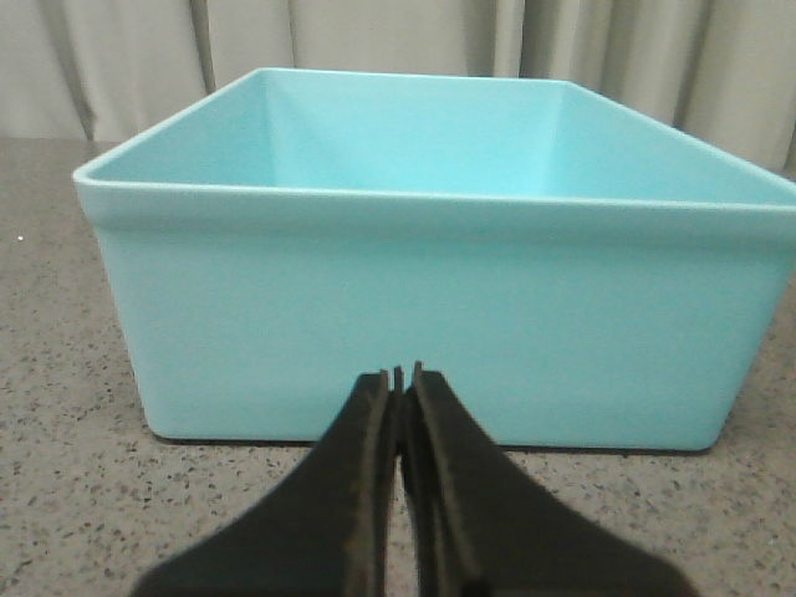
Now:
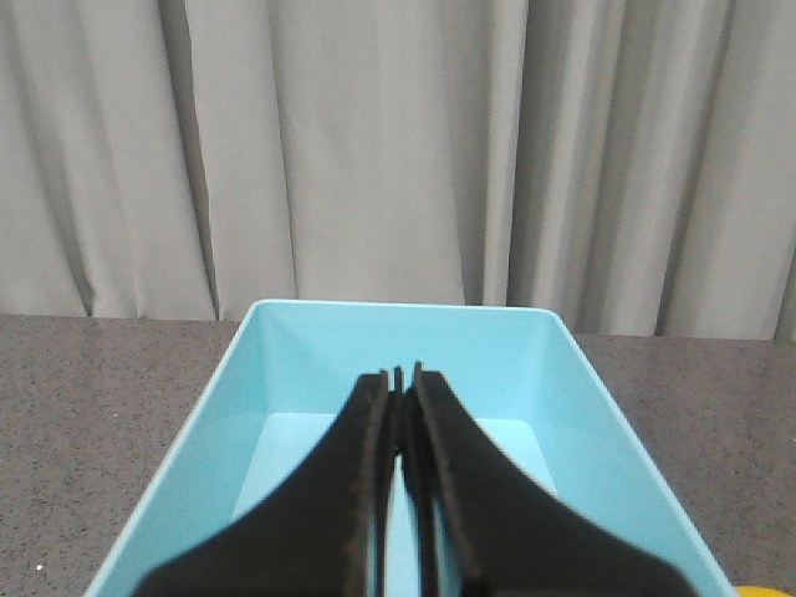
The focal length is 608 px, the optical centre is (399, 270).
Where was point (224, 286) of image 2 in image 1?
hidden
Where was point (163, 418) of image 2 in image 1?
hidden
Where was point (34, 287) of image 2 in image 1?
[32, 108]
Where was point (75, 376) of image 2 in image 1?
hidden
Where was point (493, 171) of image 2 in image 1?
out of view
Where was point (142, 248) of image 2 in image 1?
[140, 60]
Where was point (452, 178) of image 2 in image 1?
out of view
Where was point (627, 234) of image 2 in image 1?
[643, 52]
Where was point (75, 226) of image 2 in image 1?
[71, 40]
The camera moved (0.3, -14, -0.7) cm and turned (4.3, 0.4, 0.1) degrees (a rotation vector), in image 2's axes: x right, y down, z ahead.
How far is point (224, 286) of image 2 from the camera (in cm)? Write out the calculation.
Match in image 1: hidden, so can't triangulate
Depth by eye ≈ 65.8 cm
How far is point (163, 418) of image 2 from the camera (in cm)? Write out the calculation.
Match in image 1: hidden, so can't triangulate
Depth by eye ≈ 50.4 cm
